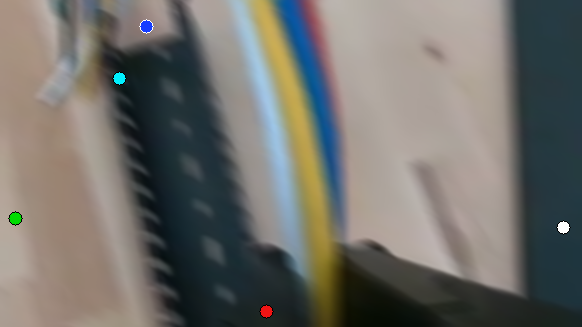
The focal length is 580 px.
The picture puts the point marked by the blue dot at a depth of 358 millimetres.
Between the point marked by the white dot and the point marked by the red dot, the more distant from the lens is the point marked by the white dot.
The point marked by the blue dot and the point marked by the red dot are 312 millimetres apart.
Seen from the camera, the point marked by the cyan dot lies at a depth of 343 millimetres.
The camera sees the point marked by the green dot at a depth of 338 millimetres.
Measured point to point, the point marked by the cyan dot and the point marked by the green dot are 104 millimetres apart.
